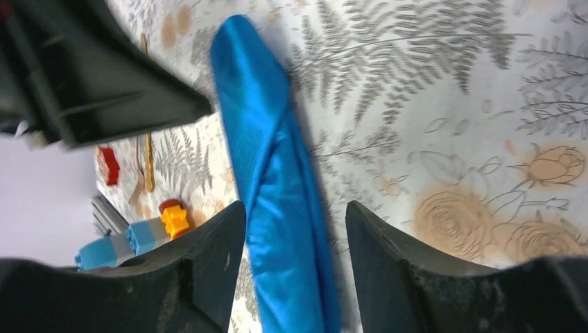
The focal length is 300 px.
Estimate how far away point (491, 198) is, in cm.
15.3
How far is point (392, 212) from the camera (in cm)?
19.2
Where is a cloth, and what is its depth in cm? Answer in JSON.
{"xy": [276, 185], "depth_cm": 22.1}
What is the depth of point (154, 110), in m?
0.185
